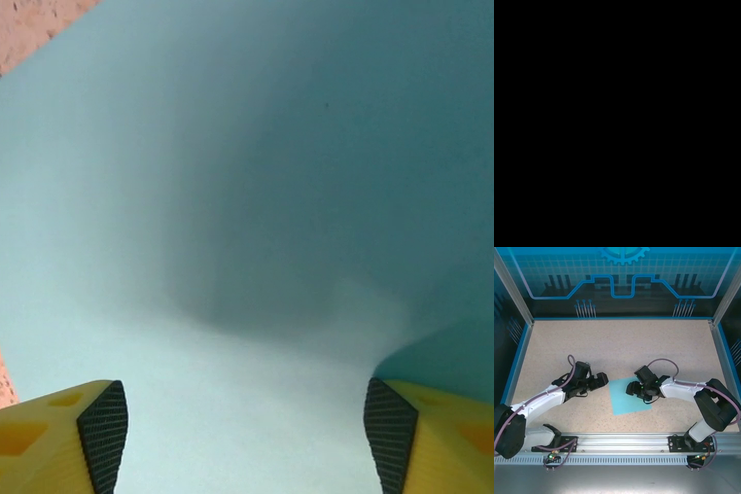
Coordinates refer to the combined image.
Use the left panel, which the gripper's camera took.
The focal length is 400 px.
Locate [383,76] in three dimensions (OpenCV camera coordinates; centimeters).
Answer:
(2.6, -3.2, 7.7)

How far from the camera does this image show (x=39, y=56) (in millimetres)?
113

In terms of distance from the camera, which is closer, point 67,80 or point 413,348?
point 413,348

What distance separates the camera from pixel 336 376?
97 mm

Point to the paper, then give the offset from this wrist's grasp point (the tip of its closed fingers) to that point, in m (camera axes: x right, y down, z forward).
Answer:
(220, 206), offset (-0.007, -0.046, 0.007)

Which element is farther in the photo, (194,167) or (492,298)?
(194,167)

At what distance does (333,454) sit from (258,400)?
0.075 ft

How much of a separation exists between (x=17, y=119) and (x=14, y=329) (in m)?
0.078

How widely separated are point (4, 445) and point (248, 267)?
0.061m

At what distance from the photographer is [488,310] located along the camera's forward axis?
79 millimetres

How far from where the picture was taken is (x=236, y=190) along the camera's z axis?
96 mm

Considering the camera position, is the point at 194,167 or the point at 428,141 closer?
the point at 428,141

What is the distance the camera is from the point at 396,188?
81 millimetres

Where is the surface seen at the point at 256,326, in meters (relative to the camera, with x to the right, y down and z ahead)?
(0.002, 0.020, 0.103)

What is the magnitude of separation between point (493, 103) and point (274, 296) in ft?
0.194

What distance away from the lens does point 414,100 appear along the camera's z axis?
76 millimetres

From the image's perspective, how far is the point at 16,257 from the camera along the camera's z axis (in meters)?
0.140

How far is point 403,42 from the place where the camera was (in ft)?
0.243
